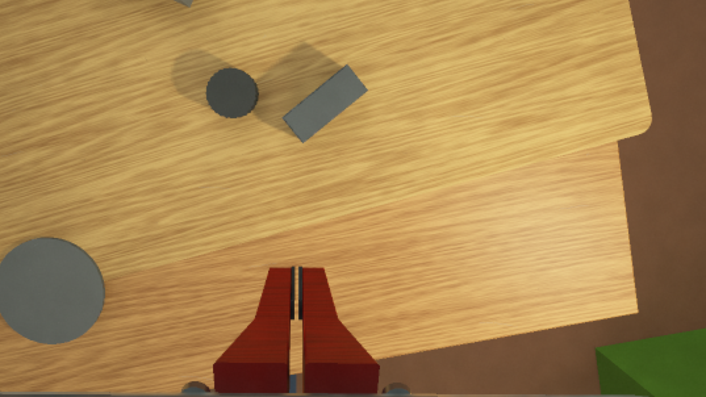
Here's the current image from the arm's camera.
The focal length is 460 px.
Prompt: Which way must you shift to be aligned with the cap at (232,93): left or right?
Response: Left.

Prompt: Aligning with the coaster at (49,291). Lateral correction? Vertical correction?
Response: 0.220 m left, then 0.174 m down.

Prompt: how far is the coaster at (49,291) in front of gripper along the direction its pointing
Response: 0.220 m.

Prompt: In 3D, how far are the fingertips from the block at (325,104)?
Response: 0.234 m.

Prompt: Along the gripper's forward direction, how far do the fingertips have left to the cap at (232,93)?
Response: 0.243 m.

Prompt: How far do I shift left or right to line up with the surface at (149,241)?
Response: 0.131 m left.

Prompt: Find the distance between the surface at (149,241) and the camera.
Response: 0.405 m.

